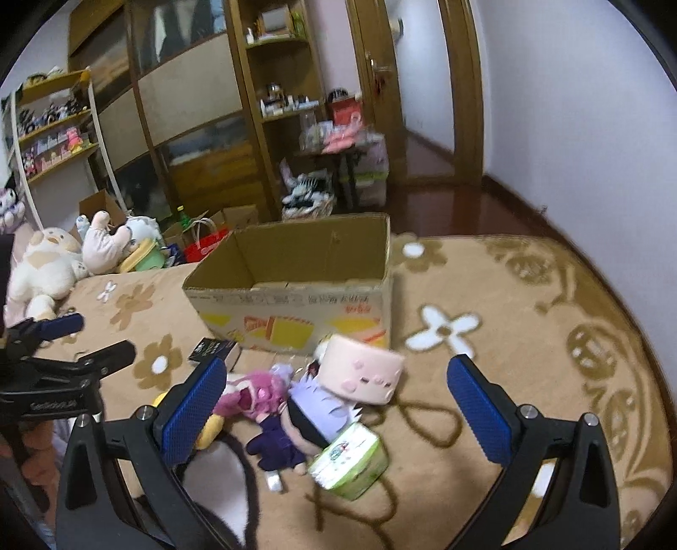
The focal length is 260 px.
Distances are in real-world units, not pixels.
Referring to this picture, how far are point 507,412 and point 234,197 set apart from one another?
1616 millimetres

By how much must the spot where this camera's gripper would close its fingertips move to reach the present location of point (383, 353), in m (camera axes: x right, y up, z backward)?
(0.041, -0.028, -0.096)

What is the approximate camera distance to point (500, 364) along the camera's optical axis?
24.2cm

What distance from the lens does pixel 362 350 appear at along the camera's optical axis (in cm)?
22.2

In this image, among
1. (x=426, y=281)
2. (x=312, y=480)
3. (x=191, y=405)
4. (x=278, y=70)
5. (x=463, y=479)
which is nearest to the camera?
(x=191, y=405)

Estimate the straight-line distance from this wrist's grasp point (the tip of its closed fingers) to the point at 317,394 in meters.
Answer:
0.119

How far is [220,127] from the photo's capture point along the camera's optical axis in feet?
3.910

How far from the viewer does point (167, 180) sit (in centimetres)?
130.5

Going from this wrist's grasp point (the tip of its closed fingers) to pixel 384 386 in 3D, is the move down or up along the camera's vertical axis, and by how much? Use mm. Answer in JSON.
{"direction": "down", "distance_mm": 60}

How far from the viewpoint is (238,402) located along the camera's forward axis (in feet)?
0.715

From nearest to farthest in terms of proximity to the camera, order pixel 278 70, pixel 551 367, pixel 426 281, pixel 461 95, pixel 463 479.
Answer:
1. pixel 463 479
2. pixel 551 367
3. pixel 426 281
4. pixel 278 70
5. pixel 461 95

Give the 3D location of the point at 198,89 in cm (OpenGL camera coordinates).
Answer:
(-73.3, 101.0, -95.1)

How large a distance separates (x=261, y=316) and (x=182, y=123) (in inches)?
56.48

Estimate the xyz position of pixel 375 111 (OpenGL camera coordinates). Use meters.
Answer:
(0.270, 1.186, -1.537)

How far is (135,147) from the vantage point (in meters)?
1.116

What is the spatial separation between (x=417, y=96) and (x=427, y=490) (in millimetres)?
2071

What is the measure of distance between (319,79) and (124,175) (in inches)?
57.52

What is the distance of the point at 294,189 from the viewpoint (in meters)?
1.342

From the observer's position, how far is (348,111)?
1.414 metres

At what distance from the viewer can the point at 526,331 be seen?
0.863 feet

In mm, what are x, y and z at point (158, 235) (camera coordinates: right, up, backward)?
(-837, 215, -998)

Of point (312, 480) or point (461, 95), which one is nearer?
point (312, 480)

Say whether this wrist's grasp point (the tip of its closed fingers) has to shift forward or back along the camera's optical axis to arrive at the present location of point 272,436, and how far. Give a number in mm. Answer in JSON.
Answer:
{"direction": "forward", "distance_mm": 75}

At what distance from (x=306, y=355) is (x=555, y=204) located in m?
1.521

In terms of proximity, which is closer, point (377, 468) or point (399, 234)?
point (377, 468)

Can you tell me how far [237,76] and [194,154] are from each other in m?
0.563

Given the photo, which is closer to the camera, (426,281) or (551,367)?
(551,367)
